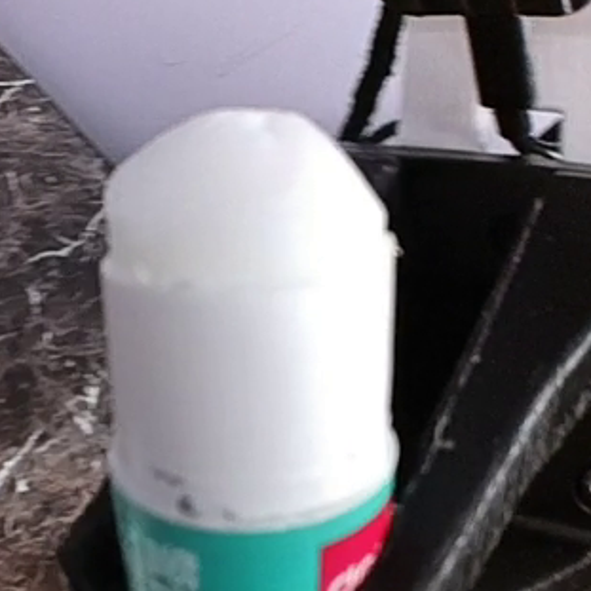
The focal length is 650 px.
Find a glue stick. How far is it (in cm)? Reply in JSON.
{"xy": [249, 266], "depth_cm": 4.0}
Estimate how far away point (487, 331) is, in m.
0.07
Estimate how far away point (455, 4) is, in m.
0.09
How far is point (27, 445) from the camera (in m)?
0.41
